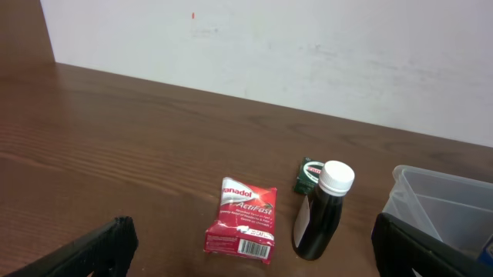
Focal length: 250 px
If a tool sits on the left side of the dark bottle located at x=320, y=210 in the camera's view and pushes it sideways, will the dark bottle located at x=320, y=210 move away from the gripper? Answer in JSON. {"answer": "yes"}
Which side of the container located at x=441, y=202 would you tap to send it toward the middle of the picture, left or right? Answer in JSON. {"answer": "right"}
